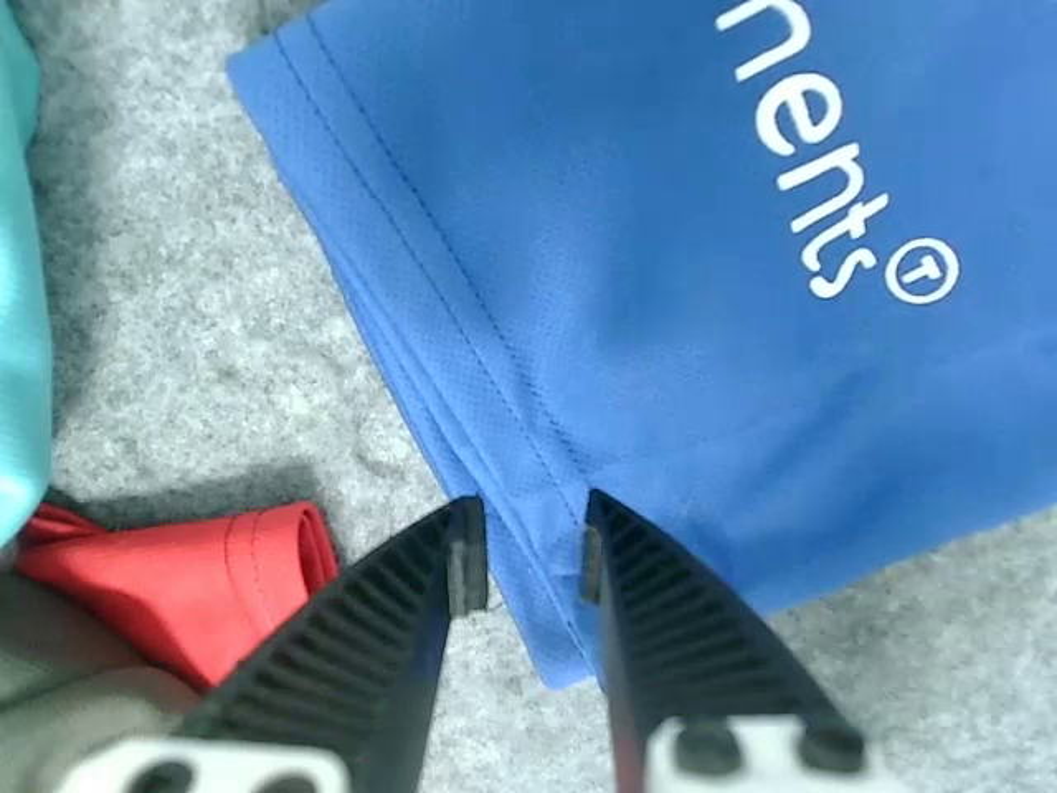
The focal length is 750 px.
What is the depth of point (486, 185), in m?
0.133
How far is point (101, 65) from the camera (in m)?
0.140
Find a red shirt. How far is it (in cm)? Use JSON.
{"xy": [182, 569], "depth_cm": 14.8}
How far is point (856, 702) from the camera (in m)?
0.210
